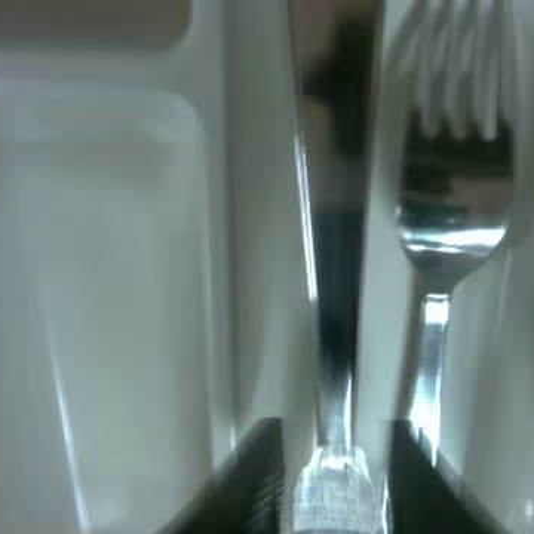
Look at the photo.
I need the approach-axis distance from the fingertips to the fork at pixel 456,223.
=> 4.1 centimetres
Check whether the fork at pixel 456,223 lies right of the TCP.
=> Yes
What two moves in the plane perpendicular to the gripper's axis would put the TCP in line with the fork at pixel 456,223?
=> Right by 3.1 centimetres, then up by 3.1 centimetres
